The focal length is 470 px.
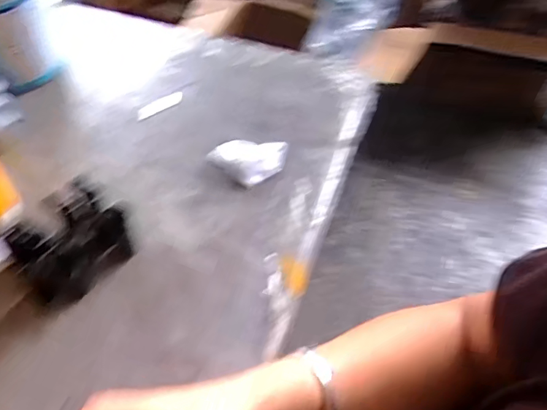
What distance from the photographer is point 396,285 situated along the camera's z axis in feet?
4.29

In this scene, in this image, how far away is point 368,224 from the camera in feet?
4.76

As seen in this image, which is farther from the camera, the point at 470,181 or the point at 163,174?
the point at 470,181

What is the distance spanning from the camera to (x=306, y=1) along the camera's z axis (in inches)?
67.30

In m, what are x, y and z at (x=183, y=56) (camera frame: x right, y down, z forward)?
(-0.123, -0.202, 0.628)

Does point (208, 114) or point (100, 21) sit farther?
point (100, 21)

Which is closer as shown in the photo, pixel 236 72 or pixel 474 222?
pixel 236 72

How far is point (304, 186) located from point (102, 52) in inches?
19.30

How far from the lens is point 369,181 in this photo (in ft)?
5.12

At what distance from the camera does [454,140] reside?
62.24 inches

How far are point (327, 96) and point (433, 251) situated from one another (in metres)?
0.93

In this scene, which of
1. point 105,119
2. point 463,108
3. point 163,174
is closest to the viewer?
point 163,174

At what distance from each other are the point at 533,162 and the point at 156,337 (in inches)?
60.64

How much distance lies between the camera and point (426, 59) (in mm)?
1438

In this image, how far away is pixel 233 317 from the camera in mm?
395

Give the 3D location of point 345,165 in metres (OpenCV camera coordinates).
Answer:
(0.077, -0.043, 0.518)

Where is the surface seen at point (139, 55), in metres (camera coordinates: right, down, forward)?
(-0.222, -0.248, 0.755)

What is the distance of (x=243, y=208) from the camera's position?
468 mm

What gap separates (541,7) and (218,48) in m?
1.35

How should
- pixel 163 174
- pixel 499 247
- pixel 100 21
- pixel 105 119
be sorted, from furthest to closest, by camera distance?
1. pixel 499 247
2. pixel 100 21
3. pixel 105 119
4. pixel 163 174

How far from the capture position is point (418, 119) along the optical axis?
5.043ft

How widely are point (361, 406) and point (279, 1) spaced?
1.59 m

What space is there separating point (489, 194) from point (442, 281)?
36.7cm
